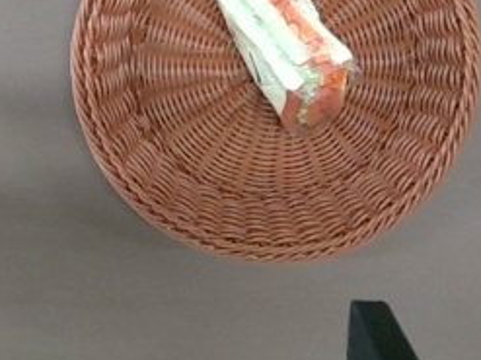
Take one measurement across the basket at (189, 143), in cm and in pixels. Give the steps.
Real size: about 29.5 cm
Opposite edges: (71, 60), (480, 60)
Apparent size = 480 - 71 = 409 px
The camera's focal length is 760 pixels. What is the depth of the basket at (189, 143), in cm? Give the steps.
Distance = focal length * real size / apparent size = 760 * 29.5 / 409 = 54.8 cm
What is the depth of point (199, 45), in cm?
58.3
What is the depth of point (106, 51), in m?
0.560
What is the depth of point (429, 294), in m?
0.620
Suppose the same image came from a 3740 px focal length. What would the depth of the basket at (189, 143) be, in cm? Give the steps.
Distance = focal length * real size / apparent size = 3740 * 29.5 / 409 = 269.8 cm
